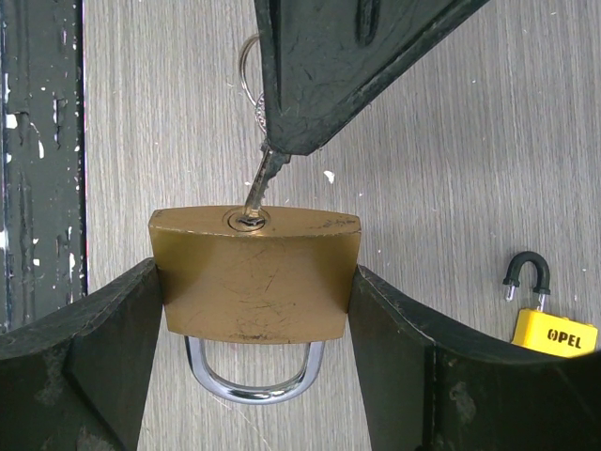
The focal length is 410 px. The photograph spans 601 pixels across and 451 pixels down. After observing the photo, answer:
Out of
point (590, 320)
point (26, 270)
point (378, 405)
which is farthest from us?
point (590, 320)

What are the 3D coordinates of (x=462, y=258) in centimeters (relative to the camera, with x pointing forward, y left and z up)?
(31.8, -12.1, -2.5)

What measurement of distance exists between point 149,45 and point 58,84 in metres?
0.08

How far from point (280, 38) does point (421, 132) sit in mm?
245

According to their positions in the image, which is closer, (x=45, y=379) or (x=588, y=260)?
(x=45, y=379)

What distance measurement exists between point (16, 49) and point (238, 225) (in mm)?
309

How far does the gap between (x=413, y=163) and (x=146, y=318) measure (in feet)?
0.81

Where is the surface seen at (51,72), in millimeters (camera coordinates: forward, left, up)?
(305, 198, 122)

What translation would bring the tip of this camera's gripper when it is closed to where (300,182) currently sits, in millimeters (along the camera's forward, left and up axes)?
(165, -16, 50)

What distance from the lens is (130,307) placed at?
0.11 meters

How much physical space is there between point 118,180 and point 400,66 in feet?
0.88

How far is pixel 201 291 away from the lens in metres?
0.13

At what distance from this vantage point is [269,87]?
0.335 ft

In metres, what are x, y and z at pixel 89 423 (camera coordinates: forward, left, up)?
(0.081, 0.044, -0.042)

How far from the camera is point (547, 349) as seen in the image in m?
0.29

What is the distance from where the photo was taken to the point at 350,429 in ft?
1.02

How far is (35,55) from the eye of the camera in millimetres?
304

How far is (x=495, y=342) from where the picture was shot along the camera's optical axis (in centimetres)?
8.3

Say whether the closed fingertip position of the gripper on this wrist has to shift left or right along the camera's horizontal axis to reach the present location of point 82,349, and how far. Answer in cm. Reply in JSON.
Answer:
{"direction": "left", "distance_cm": 2.7}

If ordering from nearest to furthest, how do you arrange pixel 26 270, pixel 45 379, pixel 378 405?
1. pixel 45 379
2. pixel 378 405
3. pixel 26 270

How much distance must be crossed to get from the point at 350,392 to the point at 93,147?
27.5 cm

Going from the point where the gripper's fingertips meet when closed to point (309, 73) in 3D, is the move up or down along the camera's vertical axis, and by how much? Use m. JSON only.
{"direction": "up", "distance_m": 0.054}

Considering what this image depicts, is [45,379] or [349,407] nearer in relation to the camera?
[45,379]

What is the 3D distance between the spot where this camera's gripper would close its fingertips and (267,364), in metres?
0.18

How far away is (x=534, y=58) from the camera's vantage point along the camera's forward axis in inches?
12.76

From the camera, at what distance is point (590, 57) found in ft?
1.07

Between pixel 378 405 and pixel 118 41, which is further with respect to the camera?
pixel 118 41
